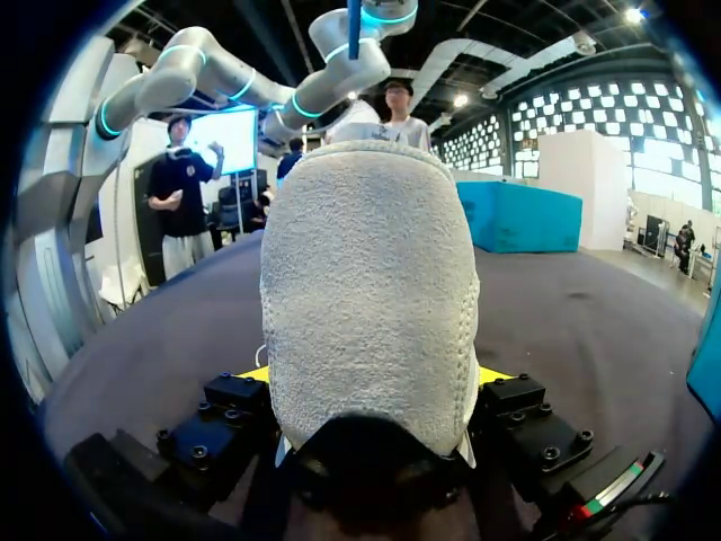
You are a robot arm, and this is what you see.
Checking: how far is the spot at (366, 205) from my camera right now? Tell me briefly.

Depth: 6.8 centimeters.

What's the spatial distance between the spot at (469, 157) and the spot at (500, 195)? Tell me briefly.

About 692.7 centimeters, straight-line.

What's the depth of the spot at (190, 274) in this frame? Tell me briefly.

The depth is 36.7 centimeters.

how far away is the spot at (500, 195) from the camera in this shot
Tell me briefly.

It's about 37.5 centimeters away.

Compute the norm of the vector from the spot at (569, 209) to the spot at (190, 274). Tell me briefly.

Close to 83.8 centimeters.

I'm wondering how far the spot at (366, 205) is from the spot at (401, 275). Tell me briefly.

It comes to 2.3 centimeters.

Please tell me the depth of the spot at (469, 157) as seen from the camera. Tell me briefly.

Roughly 591.4 centimeters.

